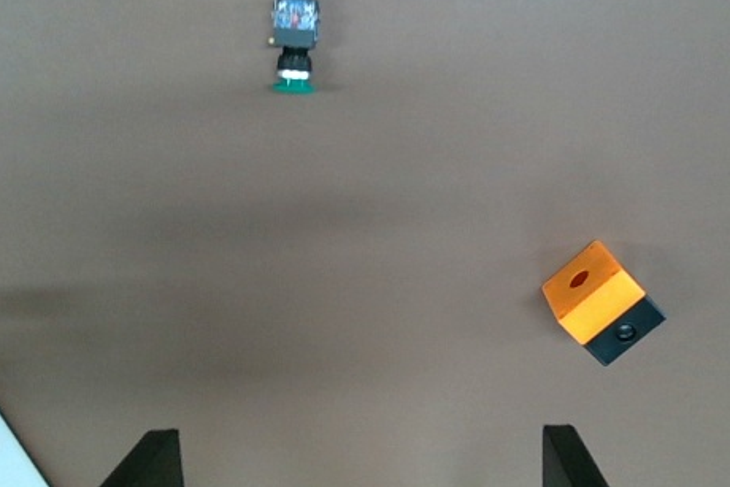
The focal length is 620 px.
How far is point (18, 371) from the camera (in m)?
0.640
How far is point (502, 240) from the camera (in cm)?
59.1
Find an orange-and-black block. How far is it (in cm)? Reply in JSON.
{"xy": [599, 305], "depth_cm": 52.9}
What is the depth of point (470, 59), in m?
0.539
